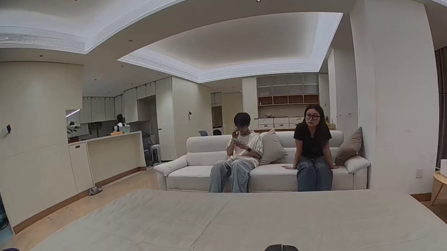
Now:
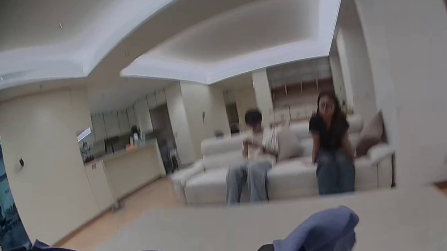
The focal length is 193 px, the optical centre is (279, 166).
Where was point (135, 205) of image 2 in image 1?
[112, 192]
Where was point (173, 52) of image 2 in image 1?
[171, 47]
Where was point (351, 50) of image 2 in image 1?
[340, 70]
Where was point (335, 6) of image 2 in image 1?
[332, 29]
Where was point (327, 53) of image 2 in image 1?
[317, 70]
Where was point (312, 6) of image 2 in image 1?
[310, 27]
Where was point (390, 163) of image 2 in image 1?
[366, 174]
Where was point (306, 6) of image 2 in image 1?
[304, 25]
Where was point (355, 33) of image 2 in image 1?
[347, 56]
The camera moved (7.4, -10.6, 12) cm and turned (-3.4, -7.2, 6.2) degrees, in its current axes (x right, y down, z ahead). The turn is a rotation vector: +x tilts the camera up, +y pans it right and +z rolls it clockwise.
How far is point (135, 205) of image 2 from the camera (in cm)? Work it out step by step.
In image 1: (112, 192)
Lens distortion: too large to triangulate
Depth by eye ≈ 281.2 cm
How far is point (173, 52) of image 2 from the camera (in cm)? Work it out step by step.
In image 1: (171, 47)
Lens distortion: too large to triangulate
Depth by eye ≈ 307.6 cm
